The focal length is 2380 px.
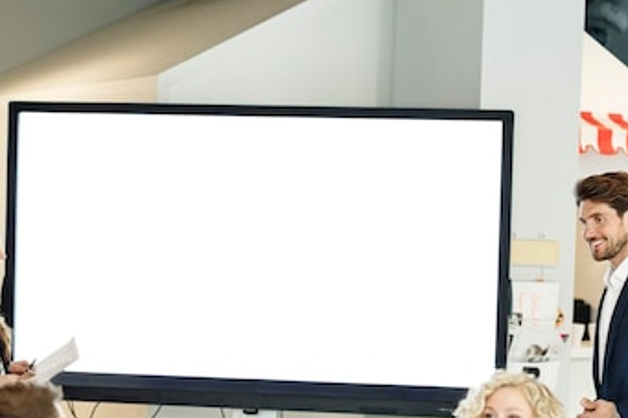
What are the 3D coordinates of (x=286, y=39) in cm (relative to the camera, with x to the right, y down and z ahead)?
(-10, -61, 856)

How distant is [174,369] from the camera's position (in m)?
7.55

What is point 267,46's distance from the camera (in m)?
8.52

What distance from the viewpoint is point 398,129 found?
744 cm

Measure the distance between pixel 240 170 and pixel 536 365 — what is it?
126 cm

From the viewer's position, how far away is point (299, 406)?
7457mm

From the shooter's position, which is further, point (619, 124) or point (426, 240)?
point (619, 124)

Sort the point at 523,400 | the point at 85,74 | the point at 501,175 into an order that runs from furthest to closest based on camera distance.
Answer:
1. the point at 85,74
2. the point at 501,175
3. the point at 523,400

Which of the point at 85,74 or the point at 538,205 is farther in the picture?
the point at 85,74

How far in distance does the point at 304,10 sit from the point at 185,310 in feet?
4.89

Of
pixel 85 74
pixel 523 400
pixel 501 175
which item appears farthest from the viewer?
pixel 85 74

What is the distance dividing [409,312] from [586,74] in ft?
11.3

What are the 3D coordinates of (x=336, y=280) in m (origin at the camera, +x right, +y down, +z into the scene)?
(0.07, 0.22, 7.46)

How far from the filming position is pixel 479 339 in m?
7.36

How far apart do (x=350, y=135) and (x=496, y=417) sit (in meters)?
2.02

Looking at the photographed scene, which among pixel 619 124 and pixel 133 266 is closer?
pixel 133 266

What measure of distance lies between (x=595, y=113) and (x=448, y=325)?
3.34 m

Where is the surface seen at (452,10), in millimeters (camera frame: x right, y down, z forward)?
(473, -682, 8174)

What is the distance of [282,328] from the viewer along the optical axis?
7.51 m

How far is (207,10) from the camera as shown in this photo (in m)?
10.1

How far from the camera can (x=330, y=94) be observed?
866cm

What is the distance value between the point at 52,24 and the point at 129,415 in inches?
168

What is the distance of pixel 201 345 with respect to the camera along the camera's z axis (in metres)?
7.54
